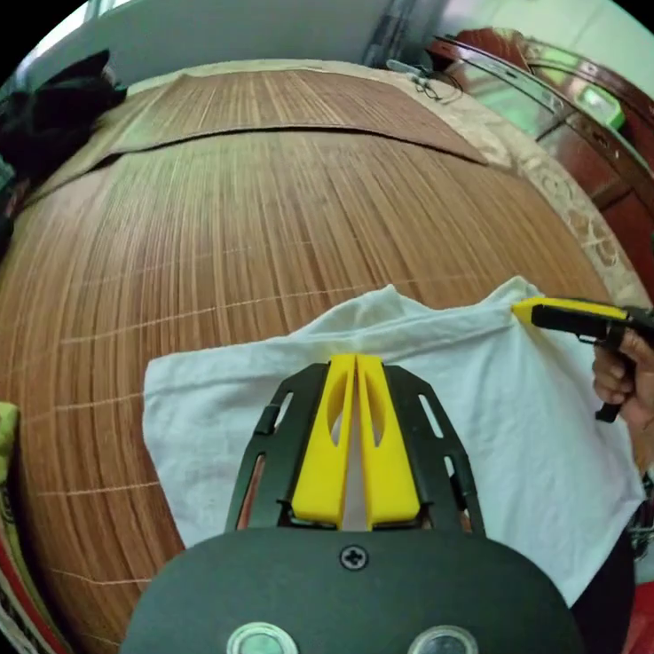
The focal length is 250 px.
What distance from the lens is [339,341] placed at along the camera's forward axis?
0.755 ft

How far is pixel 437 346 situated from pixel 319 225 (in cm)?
21.3

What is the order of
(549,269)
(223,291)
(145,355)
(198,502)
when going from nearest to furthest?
(198,502) → (145,355) → (223,291) → (549,269)

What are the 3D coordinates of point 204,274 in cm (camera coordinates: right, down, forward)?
(-13.7, -6.1, 26.5)

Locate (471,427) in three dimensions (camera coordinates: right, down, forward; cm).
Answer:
(15.1, 10.2, 21.9)

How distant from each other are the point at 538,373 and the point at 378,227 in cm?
30.6

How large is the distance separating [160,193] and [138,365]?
27.6cm

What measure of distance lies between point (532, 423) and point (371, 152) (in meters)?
0.557

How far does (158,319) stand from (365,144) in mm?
512

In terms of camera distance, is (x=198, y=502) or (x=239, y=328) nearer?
(x=198, y=502)

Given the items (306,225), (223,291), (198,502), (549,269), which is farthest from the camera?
(549,269)

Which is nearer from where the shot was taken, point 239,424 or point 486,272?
point 239,424

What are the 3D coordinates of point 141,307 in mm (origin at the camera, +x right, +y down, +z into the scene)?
(-203, -27, 236)

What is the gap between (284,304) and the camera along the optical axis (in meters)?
0.262

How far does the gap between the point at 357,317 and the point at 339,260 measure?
0.091 metres

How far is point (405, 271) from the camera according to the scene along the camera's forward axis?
311 mm

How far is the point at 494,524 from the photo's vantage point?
170 mm

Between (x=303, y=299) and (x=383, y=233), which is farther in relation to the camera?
(x=383, y=233)

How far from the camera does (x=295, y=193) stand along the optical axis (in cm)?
34.8

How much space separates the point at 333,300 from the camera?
0.273 meters

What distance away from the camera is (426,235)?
1.154 ft

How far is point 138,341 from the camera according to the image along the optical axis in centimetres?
21.9

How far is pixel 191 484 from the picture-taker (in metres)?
0.161
